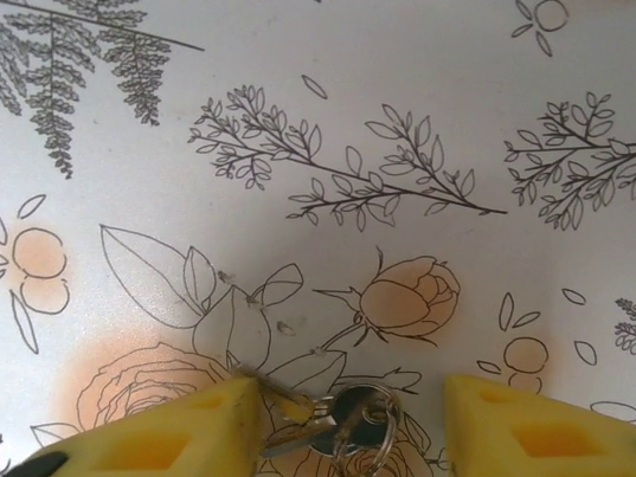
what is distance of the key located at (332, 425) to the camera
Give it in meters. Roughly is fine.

about 0.09 m

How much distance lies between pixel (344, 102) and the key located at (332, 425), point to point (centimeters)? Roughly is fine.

about 6 cm

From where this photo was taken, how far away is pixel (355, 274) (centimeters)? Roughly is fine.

about 9 cm

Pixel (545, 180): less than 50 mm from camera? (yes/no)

no

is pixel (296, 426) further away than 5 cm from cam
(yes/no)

yes

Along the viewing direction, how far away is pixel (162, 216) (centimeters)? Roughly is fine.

about 9 cm

